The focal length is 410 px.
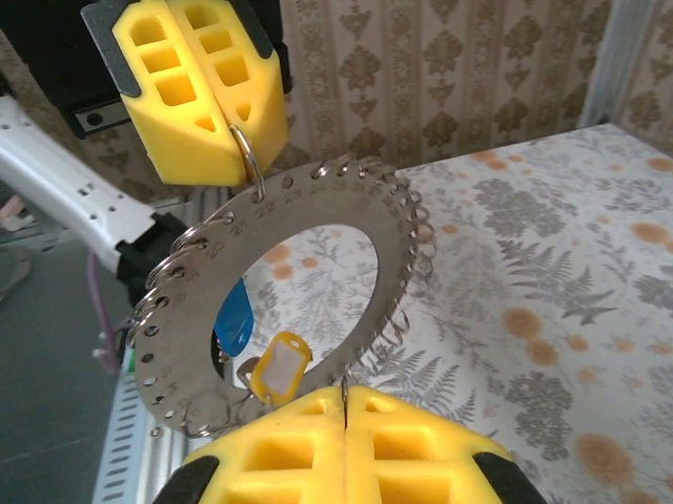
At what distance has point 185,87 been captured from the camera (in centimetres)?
12.8

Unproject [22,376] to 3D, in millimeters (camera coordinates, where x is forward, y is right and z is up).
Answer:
(480, -375, -148)

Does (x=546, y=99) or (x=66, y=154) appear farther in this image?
(x=546, y=99)

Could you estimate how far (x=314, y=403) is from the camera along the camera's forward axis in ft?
0.268

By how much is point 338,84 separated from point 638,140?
521mm

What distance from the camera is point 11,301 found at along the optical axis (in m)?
0.581

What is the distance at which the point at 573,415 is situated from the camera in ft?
1.215

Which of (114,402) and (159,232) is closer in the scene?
(159,232)

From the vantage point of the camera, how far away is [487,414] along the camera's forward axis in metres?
0.382

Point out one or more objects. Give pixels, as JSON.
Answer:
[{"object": "yellow tag", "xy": [279, 368]}, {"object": "keyring", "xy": [363, 215]}]

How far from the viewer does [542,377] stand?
15.81 inches

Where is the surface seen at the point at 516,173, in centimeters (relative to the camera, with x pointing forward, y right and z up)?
(66.1, 28.7, 12.6)

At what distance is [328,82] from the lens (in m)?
0.667

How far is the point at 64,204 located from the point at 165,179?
0.314 m

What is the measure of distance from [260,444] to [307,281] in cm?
47.2

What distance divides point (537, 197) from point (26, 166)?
2.074 ft

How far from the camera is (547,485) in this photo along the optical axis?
0.332m

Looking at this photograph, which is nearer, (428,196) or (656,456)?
(656,456)
